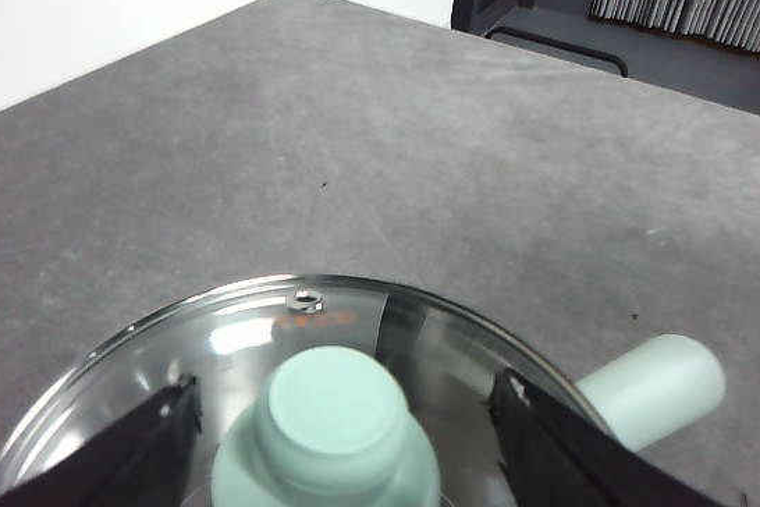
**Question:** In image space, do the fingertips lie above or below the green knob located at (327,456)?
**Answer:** above

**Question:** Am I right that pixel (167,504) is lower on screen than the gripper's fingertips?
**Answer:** yes

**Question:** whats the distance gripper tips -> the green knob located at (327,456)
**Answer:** 13 millimetres

